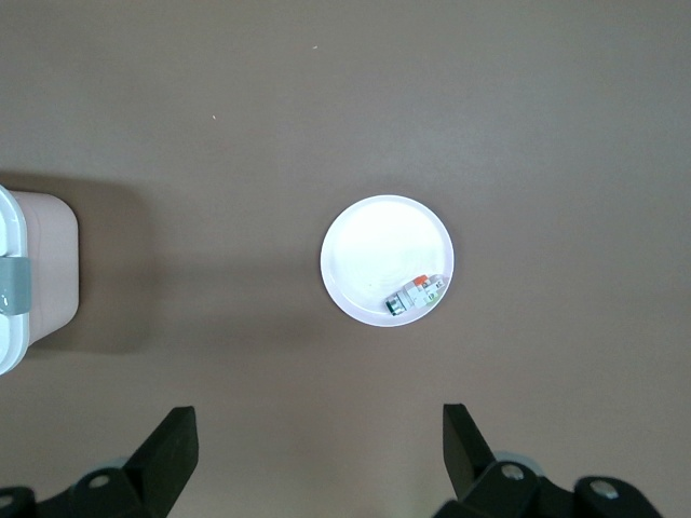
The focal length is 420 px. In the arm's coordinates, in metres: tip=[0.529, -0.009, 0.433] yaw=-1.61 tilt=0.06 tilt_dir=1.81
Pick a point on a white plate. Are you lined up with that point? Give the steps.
White plate: at (367, 253)
Where the gripper would land: (354, 262)
Gap right in the image ≈ 0.019 m
Gap up in the image ≈ 0.013 m
Image right, in the arm's axes = (cos(yaw), sin(yaw)) = (cos(-1.61), sin(-1.61)) = (-0.039, -0.999)
Image up, in the arm's axes = (-sin(yaw), cos(yaw)) = (0.999, -0.039)
Move = gap right · image right + gap up · image up = 0.019 · (-0.039, -0.999) + 0.013 · (0.999, -0.039) = (0.012, -0.019) m
Goal = tip + move = (0.529, -0.009) + (0.012, -0.019) = (0.541, -0.028) m
Length of the move = √(0.012² + (-0.019)²) = 0.022 m
Lined up (within 0.02 m)? 0.022 ≥ 0.02, so no
